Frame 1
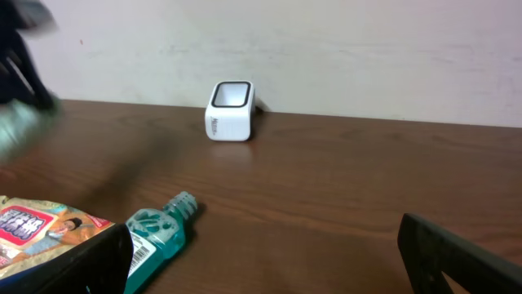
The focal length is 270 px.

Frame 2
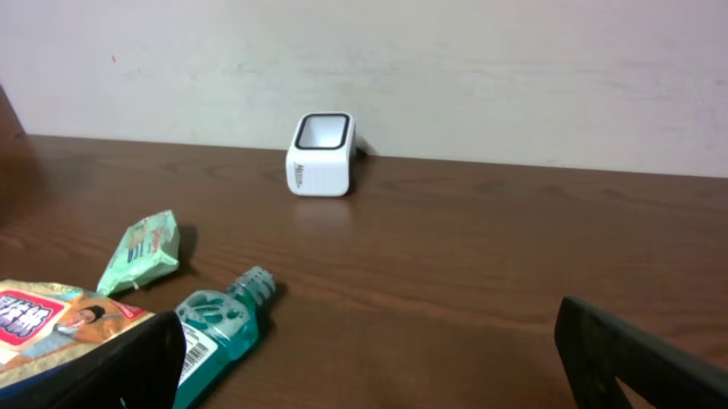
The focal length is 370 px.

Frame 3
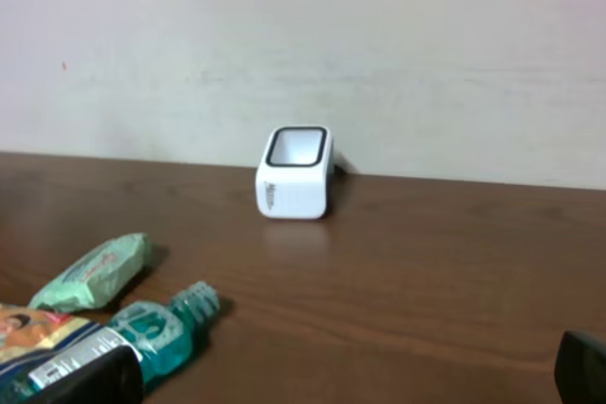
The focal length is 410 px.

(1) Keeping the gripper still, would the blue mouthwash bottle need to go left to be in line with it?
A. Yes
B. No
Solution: B
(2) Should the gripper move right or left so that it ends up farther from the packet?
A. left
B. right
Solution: B
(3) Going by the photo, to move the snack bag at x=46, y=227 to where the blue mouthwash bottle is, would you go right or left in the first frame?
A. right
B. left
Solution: A
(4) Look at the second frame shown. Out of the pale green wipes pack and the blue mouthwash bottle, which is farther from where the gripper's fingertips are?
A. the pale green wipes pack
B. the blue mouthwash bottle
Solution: A
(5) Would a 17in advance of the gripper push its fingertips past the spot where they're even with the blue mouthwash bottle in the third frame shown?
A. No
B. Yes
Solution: B
